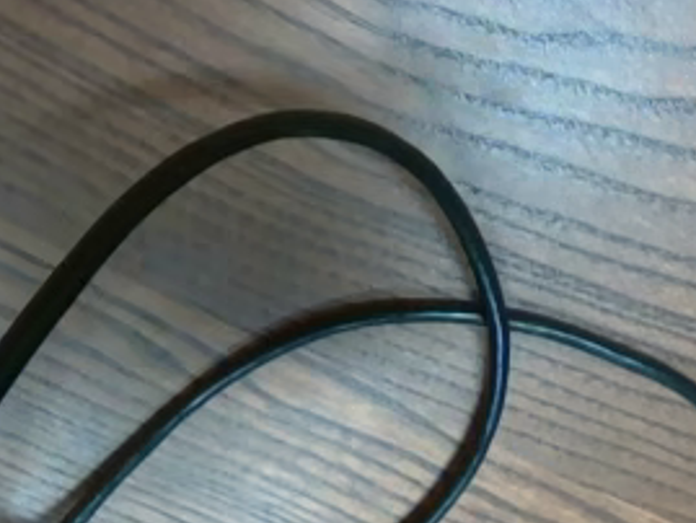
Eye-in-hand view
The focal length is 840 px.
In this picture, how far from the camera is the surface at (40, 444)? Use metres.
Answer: 0.209 m
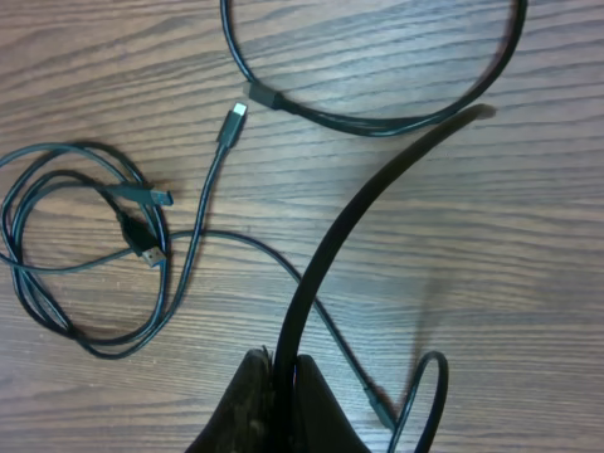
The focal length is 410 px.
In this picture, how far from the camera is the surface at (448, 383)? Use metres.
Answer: 0.287 m
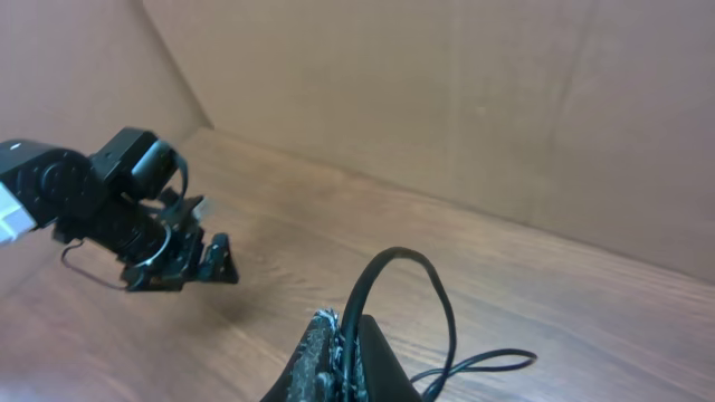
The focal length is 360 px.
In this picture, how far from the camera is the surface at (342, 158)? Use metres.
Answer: 0.771 m
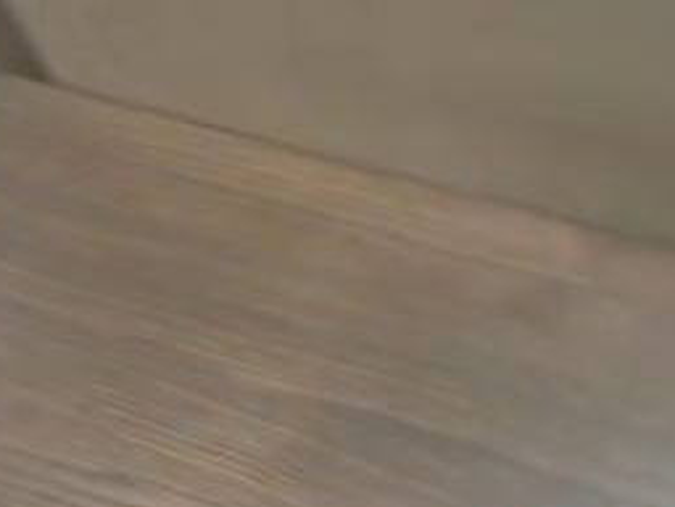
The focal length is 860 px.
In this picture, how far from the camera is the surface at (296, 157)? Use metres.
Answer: 0.620 m
